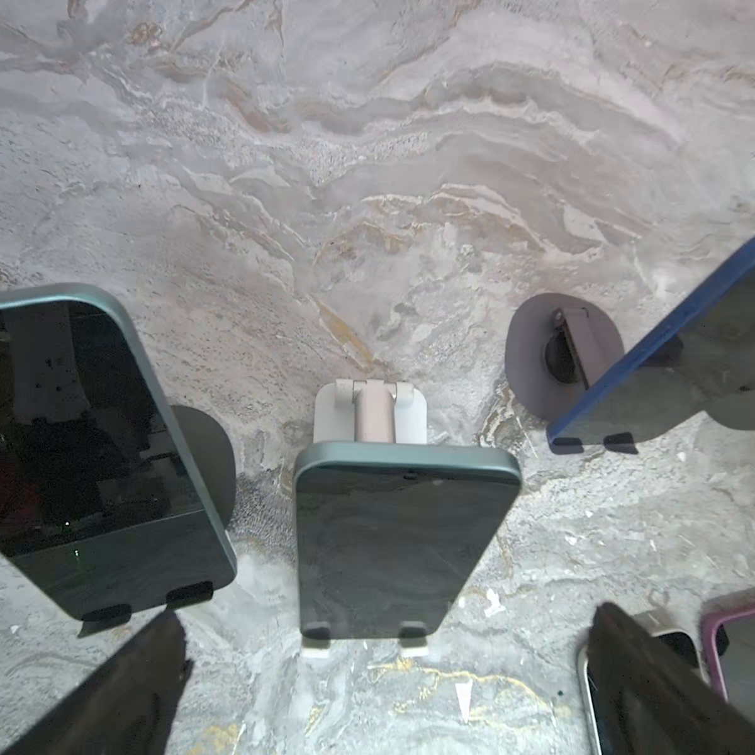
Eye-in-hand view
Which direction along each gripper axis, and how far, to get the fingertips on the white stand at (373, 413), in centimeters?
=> 0.4 cm left, 2.2 cm down, 13.3 cm forward
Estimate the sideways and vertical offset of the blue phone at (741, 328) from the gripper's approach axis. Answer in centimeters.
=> 13.5 cm right, 3.6 cm up
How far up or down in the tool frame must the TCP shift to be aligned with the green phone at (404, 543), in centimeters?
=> 2.5 cm down
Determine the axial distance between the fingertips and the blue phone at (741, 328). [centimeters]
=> Approx. 8.7 cm
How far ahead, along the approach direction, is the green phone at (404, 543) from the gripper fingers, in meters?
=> Approx. 0.050 m
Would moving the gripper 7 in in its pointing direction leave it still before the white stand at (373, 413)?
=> No
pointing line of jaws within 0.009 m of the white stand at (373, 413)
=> No
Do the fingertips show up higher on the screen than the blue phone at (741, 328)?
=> No
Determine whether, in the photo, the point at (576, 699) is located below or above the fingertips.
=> Below
